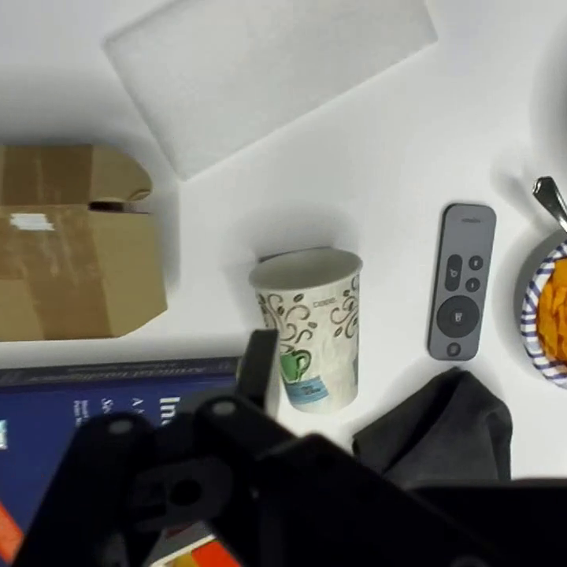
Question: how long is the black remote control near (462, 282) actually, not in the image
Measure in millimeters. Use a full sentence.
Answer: The true length of the black remote control near (462, 282), not its pixel size, is 140 mm.

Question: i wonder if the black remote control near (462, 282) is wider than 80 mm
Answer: no

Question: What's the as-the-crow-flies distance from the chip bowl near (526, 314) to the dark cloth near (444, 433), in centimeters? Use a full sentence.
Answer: distance from the chip bowl near (526, 314) to the dark cloth near (444, 433) is roughly 12.3 cm

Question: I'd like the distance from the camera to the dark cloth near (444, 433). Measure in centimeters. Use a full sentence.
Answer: The z-distance from the camera to the dark cloth near (444, 433) is 49.5 cm.

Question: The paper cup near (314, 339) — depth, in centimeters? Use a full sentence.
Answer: The range from the camera to the paper cup near (314, 339) is 42.8 cm.

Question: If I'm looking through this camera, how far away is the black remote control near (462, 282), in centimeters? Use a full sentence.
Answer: From where the picture was taken, the black remote control near (462, 282) is about 50.5 cm away.

